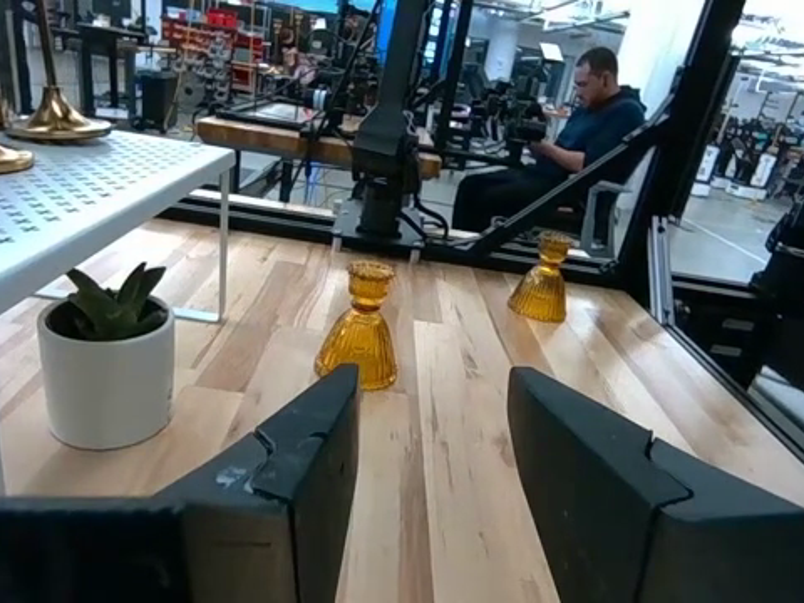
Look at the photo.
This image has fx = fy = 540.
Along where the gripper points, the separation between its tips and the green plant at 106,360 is 185 mm.
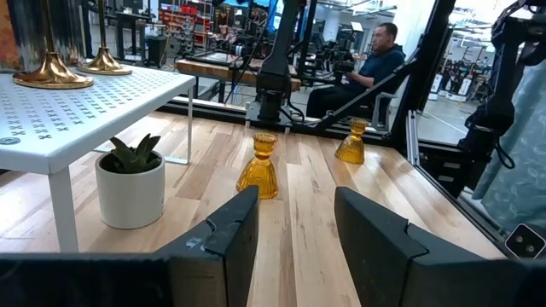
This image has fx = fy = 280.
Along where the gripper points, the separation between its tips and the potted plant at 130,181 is 186 mm.
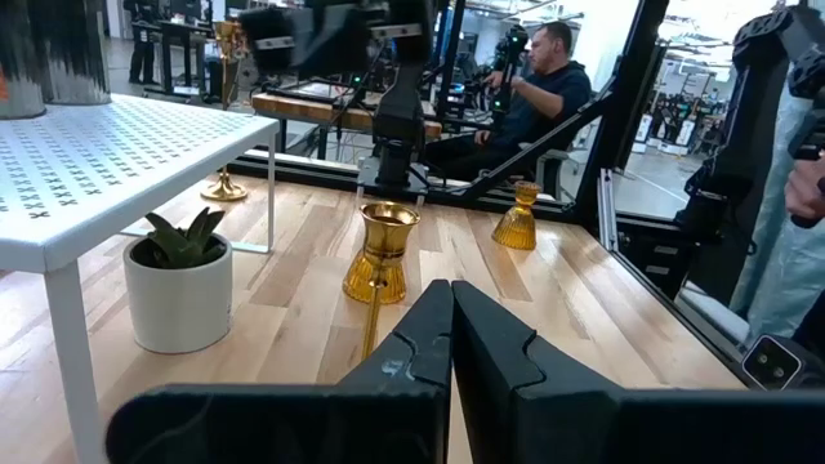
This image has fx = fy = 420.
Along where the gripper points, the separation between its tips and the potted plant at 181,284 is 180 mm.
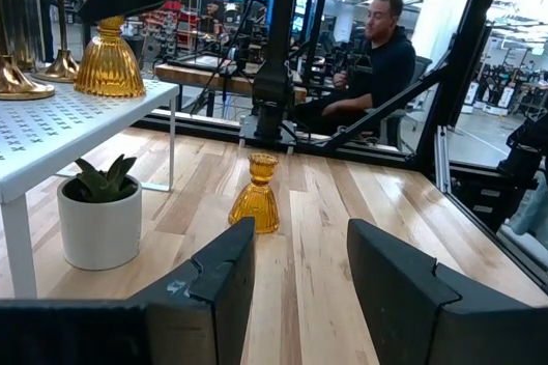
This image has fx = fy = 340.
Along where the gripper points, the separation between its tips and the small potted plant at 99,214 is 186 mm.
